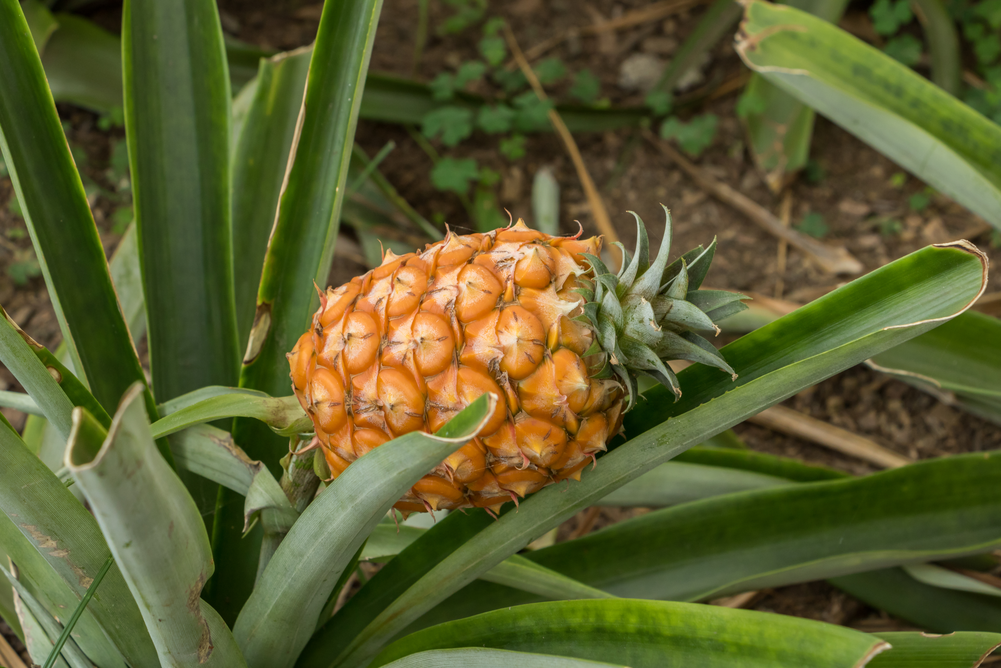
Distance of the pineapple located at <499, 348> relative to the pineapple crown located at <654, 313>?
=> Looks like 8 cm.
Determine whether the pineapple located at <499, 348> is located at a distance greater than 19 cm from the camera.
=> yes
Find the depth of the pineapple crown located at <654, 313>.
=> Roughly 39 cm.
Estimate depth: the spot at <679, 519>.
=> Close to 52 cm.
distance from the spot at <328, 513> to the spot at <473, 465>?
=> It comes to 7 cm.
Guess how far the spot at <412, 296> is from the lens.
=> 40 cm.
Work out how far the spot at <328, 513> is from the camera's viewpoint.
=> Depth: 35 cm.
